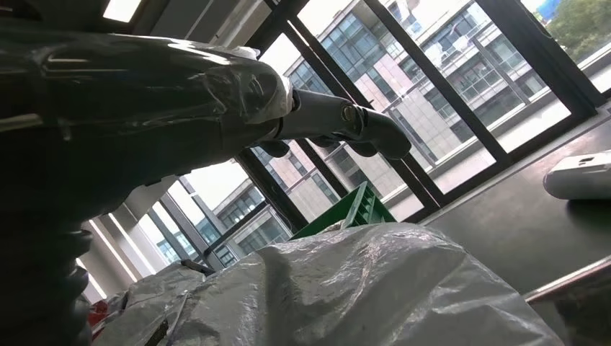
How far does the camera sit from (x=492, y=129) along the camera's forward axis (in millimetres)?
1715

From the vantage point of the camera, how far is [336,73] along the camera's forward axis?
6.389 ft

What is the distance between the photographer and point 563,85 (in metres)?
1.52

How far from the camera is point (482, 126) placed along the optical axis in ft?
5.65

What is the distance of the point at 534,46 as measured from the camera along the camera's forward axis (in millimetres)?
1531

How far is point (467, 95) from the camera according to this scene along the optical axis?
1.72 metres

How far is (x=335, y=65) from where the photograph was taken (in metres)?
1.95

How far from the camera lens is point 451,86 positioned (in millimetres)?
1733

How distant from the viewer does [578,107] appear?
4.988 feet

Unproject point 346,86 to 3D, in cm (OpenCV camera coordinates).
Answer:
(26.5, -55.5, 194.3)
